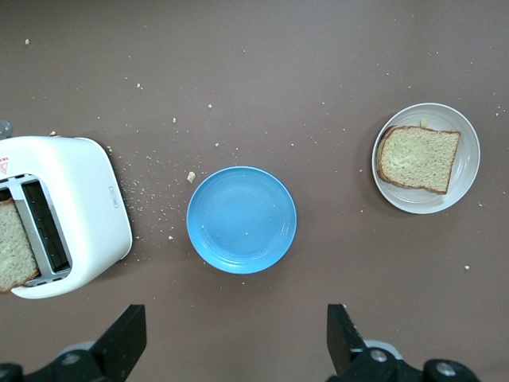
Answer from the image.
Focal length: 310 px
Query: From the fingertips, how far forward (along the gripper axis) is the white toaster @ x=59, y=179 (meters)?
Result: About 0.246 meters.
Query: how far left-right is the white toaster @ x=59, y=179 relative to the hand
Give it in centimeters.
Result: Left by 25.2 centimeters.
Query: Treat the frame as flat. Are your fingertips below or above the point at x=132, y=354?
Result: Above.
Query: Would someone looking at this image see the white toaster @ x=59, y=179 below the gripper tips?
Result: No.
